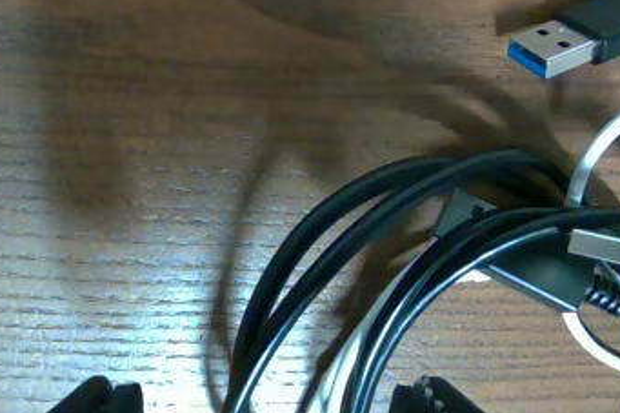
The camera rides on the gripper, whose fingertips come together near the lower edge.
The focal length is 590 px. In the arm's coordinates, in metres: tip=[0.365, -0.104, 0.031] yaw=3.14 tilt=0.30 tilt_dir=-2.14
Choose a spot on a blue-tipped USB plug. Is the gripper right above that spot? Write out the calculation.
Blue-tipped USB plug: pixel (555, 51)
Spot straight below the gripper: (244, 348)
Offset right in the picture ≈ 0.063 m
Offset up in the picture ≈ 0.059 m
Picture right, in the arm's axes = (cos(yaw), sin(yaw)) = (cos(3.14), sin(3.14)) = (-1.000, 0.002)
Picture up, in the arm's axes = (-sin(yaw), cos(yaw)) = (-0.002, -1.000)
Move = offset right × picture right + offset up × picture up = 0.063 × (-1.000, 0.002) + 0.059 × (-0.002, -1.000) = (-0.063, -0.059) m
Target = tip + move = (0.365, -0.104) + (-0.063, -0.059) = (0.302, -0.163) m
Length of the move = √((-0.063)² + (-0.059)²) = 0.086 m
Lined up (within 0.02 m)? 0.086 ≥ 0.02, so no
